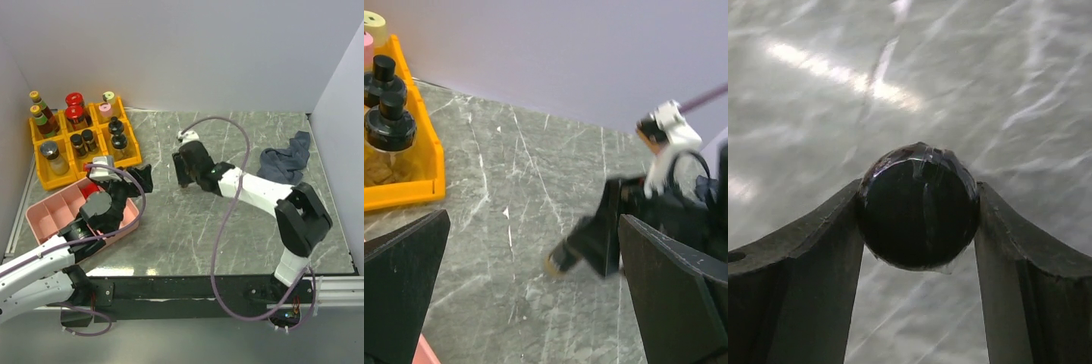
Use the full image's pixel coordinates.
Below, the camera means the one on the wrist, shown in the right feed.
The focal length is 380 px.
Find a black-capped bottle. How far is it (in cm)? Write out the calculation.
Position in the image: (918, 221)
Edges: (917, 142), (917, 270)
Span in pixels = 270 - 142 = 128 px
Actual span: about 4.1 cm
Depth = focal length * actual span / span in pixels = 380 * 4.1 / 128 = 12.2 cm
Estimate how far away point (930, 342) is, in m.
0.25
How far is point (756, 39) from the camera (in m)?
0.26
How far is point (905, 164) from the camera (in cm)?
12.0
